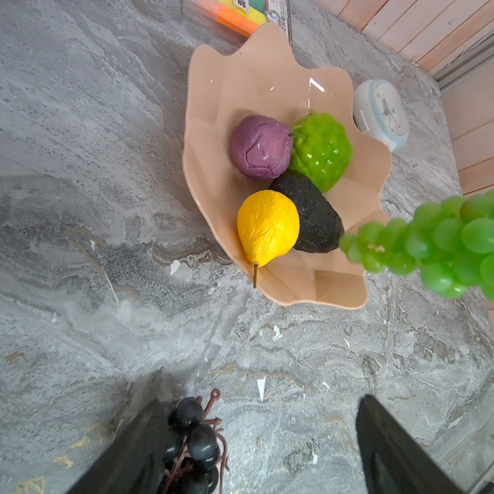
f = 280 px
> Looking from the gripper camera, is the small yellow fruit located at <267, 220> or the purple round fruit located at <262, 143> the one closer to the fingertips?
small yellow fruit
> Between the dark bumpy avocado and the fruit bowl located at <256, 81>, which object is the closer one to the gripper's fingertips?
dark bumpy avocado
